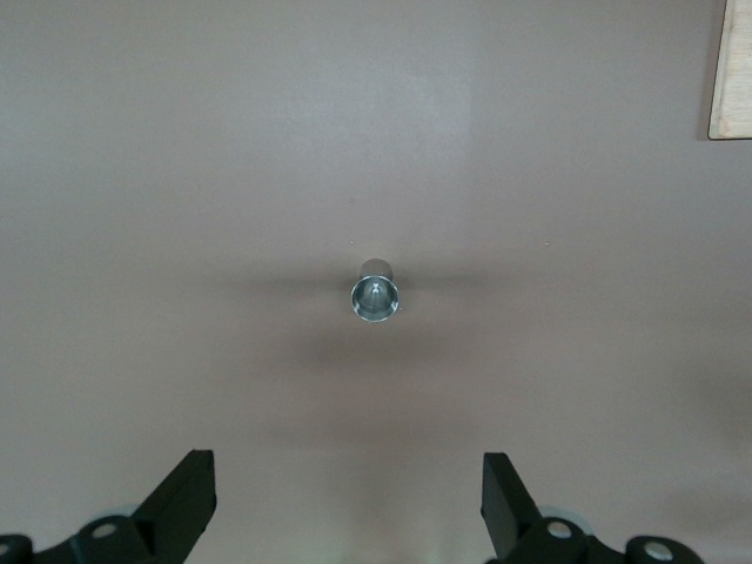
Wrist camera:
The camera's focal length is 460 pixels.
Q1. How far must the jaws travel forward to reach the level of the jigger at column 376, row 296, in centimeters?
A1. about 31.0 centimeters

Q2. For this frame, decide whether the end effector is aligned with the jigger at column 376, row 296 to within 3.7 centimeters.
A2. yep

